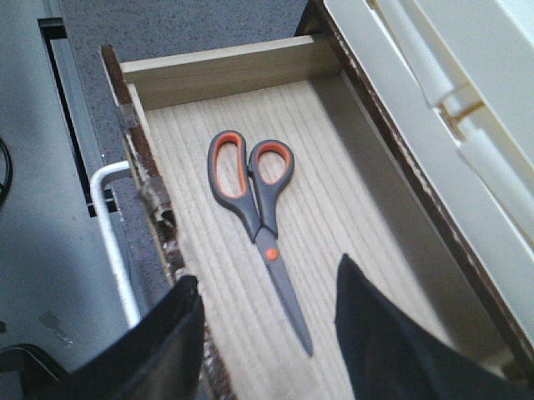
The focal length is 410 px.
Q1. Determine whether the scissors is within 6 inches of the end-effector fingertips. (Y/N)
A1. N

